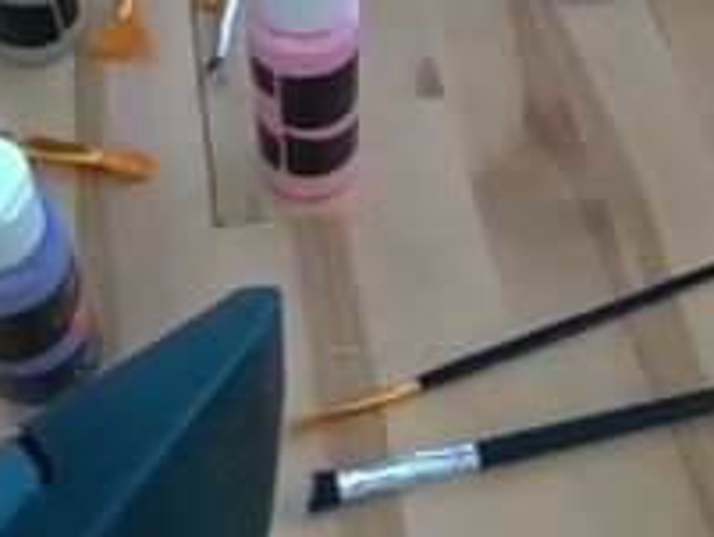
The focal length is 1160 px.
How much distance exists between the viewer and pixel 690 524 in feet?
1.091

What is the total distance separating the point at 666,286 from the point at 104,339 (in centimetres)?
17.7

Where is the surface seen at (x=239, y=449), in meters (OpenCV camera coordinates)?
(-0.009, 0.014, 0.091)

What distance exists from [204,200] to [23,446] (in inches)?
12.51

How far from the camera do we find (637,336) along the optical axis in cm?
36.4

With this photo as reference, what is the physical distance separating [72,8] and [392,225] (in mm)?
143

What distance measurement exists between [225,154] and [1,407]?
11.0 cm

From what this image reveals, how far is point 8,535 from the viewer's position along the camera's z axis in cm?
6.5

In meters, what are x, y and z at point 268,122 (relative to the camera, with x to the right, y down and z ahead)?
(-0.027, -0.046, 0.361)

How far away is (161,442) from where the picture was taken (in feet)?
0.249

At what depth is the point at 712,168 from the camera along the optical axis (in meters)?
0.398

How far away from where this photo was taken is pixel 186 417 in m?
0.080

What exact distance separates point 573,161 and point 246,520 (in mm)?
323

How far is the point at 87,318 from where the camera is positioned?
0.329 metres

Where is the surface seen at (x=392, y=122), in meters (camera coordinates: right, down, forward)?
(0.013, -0.052, 0.409)

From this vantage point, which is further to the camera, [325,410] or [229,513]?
[325,410]

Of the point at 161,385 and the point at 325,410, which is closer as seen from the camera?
the point at 161,385

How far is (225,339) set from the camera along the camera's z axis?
0.094m

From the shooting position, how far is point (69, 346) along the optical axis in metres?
0.324

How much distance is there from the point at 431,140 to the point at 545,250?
58 millimetres
